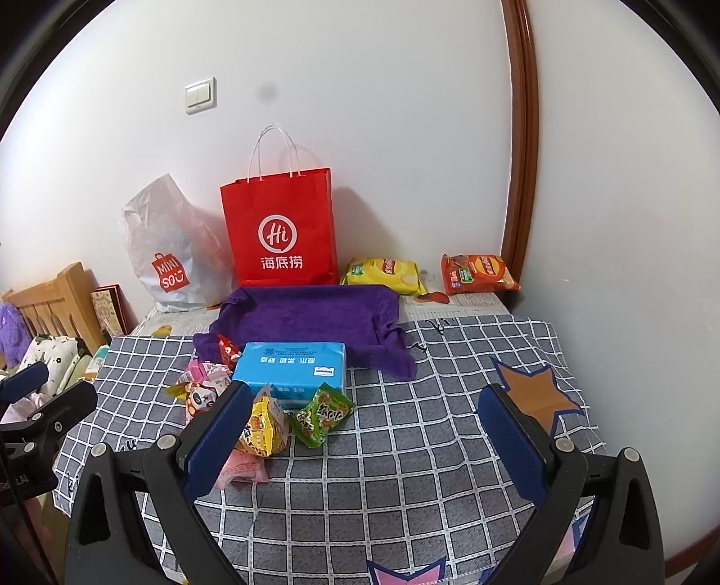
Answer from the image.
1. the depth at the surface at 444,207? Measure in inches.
25.0 in from the camera.
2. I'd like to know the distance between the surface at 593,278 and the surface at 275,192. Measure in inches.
Looks like 25.1 in.
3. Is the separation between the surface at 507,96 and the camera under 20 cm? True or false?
false
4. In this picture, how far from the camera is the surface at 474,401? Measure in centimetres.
36.2 cm or so.
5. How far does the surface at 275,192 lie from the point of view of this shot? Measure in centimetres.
Its depth is about 48.6 cm.
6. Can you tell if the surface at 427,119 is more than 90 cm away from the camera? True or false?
false
